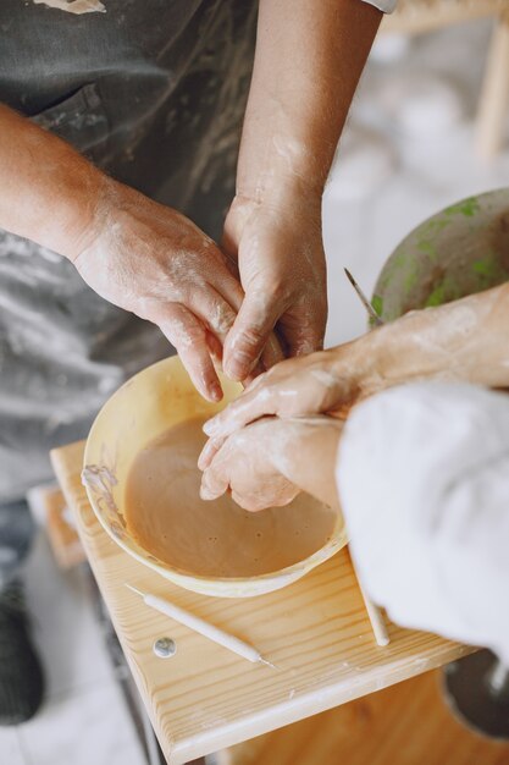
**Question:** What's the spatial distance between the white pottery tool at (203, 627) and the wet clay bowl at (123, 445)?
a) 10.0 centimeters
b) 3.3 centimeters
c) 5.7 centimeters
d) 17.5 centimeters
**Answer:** d

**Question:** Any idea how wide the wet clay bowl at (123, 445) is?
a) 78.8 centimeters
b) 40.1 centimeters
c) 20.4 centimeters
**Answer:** c

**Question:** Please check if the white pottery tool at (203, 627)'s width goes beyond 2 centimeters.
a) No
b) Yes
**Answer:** a

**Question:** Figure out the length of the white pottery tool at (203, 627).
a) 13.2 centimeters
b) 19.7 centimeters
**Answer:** a

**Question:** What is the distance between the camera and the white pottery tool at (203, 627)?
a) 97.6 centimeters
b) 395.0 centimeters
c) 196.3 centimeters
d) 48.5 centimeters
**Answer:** a

